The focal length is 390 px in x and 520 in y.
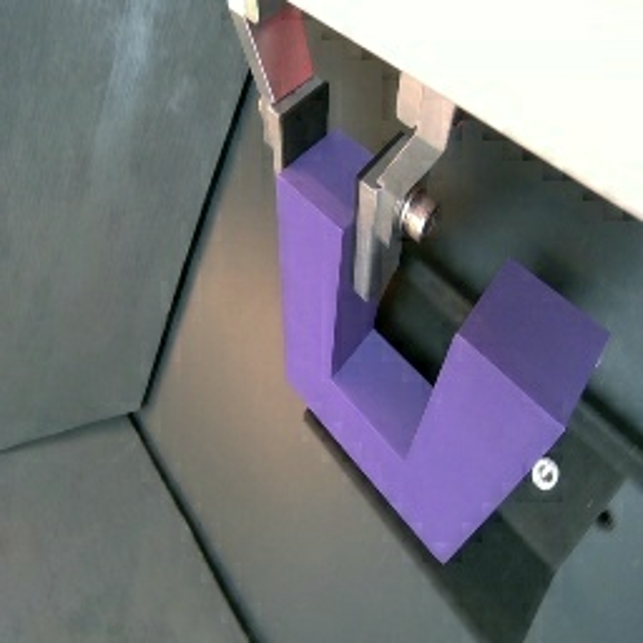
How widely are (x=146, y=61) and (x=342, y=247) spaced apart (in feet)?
0.685

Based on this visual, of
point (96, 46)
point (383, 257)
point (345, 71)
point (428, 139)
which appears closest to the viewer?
point (428, 139)

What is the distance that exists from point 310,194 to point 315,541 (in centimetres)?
18.4

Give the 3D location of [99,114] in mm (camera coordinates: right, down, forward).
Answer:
(-146, -106, 264)

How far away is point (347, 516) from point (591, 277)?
0.521 ft

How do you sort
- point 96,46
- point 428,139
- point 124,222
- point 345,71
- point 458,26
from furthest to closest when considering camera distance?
point 124,222 > point 96,46 > point 345,71 > point 428,139 > point 458,26

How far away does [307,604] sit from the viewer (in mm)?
255

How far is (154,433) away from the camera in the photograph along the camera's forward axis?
1.123 ft

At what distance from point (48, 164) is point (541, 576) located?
1.135 ft

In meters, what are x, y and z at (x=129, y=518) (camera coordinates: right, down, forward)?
(-0.150, 0.120, 0.316)

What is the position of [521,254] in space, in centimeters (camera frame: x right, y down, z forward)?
(9.7, -2.3, 18.3)

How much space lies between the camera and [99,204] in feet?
0.929

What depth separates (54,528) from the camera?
315mm

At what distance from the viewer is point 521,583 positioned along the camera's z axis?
0.169 m

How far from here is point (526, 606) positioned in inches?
6.49

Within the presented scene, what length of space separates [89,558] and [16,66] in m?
0.269

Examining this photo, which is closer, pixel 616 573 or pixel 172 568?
pixel 616 573

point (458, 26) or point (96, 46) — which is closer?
point (458, 26)

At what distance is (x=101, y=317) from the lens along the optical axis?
1.019 ft

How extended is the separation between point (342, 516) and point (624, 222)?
181 millimetres

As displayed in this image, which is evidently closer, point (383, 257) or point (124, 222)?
point (383, 257)

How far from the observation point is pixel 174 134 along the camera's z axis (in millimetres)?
272

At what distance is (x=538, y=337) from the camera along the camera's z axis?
4.11 inches
